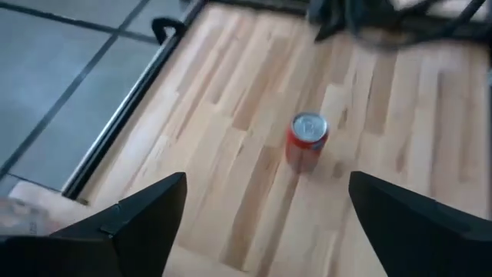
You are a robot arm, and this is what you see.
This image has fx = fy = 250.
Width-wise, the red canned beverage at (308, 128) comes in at 60 mm.
